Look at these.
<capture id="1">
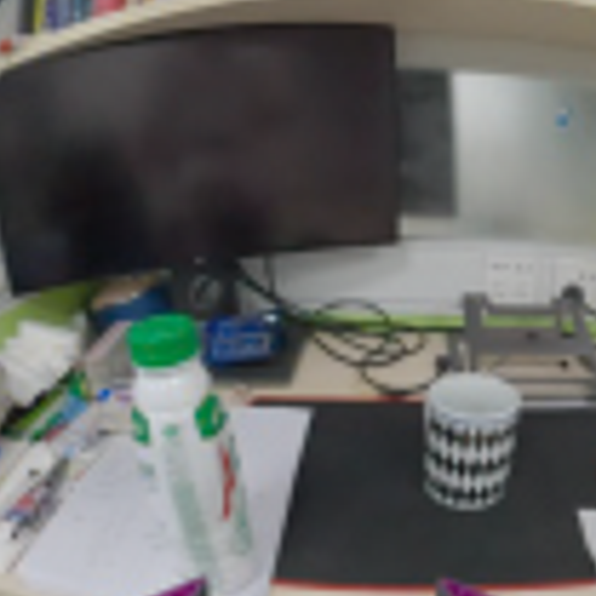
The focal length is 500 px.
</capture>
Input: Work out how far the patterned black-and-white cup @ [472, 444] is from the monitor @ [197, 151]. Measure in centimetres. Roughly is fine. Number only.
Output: 49
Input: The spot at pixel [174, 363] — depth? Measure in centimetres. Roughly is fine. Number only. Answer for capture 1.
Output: 27
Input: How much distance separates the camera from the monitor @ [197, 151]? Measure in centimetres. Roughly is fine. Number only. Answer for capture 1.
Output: 63
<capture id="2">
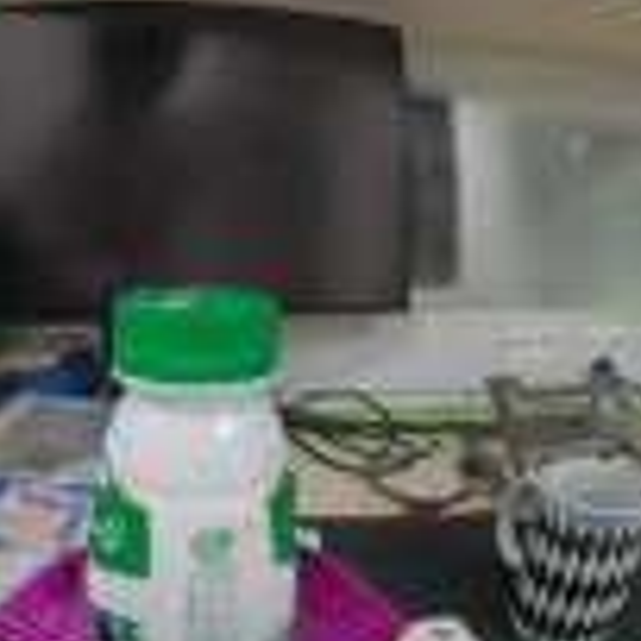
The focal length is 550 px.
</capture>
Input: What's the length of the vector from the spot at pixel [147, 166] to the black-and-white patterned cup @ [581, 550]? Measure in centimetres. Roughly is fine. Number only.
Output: 47
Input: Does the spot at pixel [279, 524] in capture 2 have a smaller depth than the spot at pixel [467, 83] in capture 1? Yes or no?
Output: Yes.
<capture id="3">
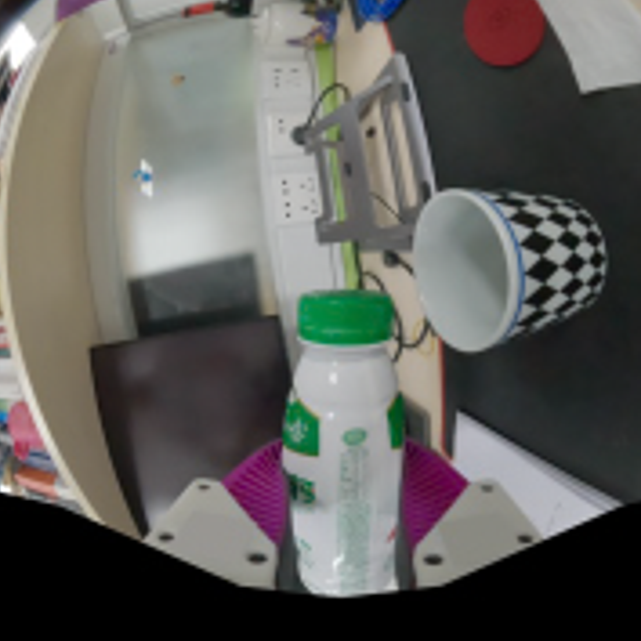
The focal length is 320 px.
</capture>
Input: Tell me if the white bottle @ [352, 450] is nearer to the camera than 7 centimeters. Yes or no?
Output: No.
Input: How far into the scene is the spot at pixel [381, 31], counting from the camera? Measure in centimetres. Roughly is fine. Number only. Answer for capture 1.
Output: 60
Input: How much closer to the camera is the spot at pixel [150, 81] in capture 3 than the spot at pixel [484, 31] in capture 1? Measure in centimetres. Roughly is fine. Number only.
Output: 20
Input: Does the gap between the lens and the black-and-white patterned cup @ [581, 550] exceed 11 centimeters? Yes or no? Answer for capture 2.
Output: Yes.
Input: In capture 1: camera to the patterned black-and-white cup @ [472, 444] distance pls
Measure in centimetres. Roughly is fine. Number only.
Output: 37
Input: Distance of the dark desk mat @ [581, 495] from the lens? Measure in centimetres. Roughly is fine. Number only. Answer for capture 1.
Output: 38
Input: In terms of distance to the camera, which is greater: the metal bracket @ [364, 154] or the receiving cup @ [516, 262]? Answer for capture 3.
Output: metal bracket
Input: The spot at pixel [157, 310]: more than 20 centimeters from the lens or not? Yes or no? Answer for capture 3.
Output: Yes.
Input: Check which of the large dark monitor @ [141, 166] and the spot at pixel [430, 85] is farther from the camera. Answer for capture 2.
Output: spot at pixel [430, 85]
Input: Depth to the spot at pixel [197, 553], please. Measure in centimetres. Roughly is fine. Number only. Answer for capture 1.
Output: 30
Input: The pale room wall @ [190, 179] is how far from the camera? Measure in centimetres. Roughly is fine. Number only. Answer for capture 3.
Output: 46
